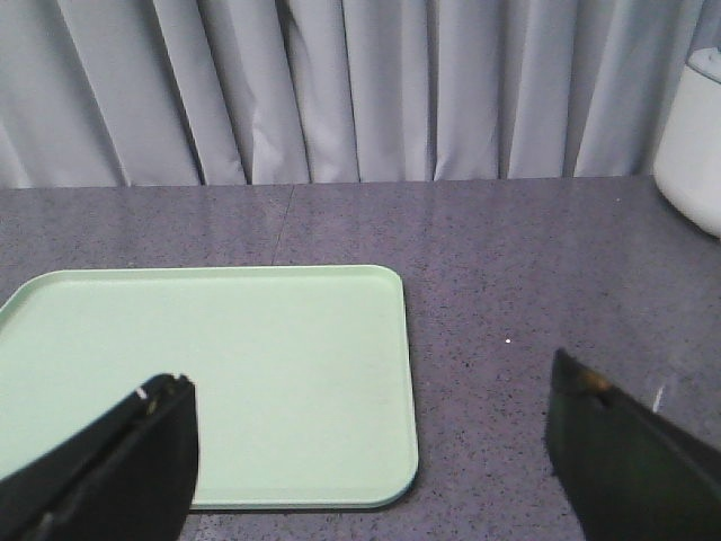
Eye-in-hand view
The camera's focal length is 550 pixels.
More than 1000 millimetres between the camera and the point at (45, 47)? No.
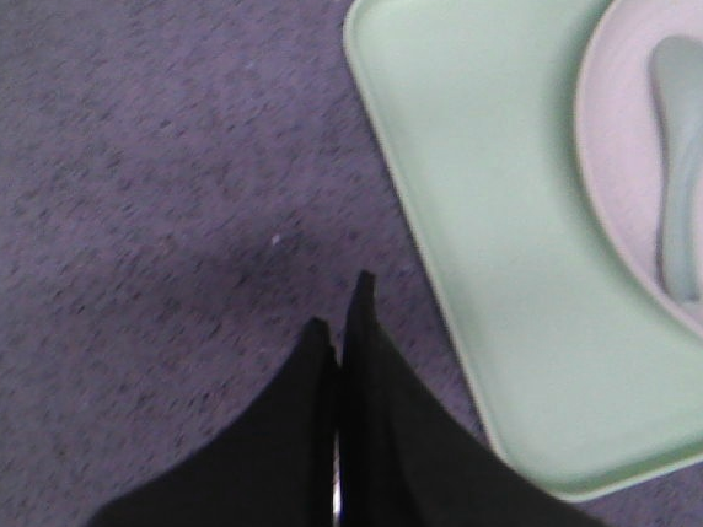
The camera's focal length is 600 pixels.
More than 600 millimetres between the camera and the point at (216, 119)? No.
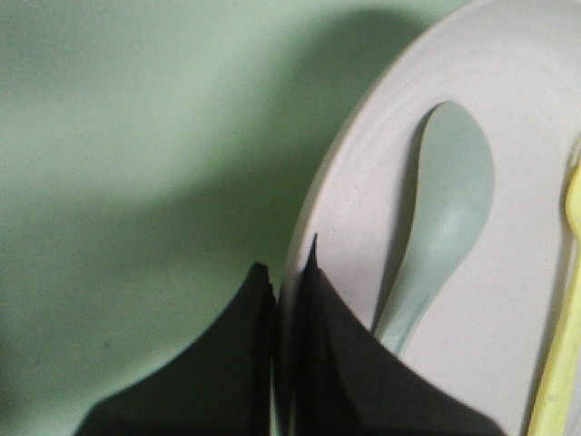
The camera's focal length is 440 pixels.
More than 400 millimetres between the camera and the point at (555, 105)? No.
